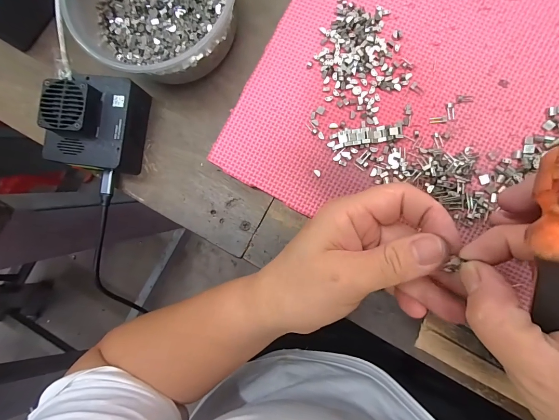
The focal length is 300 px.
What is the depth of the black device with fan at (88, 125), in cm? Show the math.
Endpoints: (37, 123), (148, 123)
Actual span ~ 9.7 cm
Apparent span = 148 - 37 = 111 px
Distance from the camera = focal length * actual span / apparent span = 300 * 9.7 / 111 = 26.2 cm
